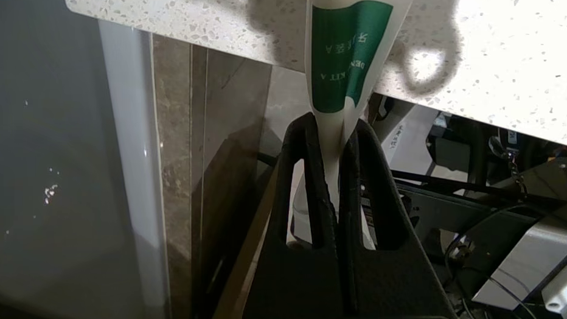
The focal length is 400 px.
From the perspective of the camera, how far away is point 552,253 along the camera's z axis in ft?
1.291

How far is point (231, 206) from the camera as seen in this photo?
1164 mm

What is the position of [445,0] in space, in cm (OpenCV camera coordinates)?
(9.2, -9.0, 21.8)

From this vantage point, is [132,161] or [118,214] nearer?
[132,161]

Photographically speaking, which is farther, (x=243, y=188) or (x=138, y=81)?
(x=243, y=188)

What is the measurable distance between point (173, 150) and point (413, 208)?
0.457 metres

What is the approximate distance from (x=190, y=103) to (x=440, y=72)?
47.8cm

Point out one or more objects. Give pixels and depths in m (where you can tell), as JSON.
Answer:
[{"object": "toiletries", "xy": [353, 39]}, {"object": "speckled counter", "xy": [546, 45], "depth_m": 0.220}]

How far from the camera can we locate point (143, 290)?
3.451 feet

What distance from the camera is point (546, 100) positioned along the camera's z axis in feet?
0.781

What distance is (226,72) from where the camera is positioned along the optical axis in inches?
30.59

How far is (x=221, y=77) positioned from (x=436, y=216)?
1.631ft

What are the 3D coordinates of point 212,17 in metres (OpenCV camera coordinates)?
(-0.047, -0.094, 0.261)

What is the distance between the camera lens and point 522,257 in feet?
1.335

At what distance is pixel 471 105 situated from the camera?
253 mm

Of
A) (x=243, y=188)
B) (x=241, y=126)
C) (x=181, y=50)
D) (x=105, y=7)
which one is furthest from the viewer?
(x=243, y=188)

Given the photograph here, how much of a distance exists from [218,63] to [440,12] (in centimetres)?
54.2

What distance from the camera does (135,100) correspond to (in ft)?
2.094
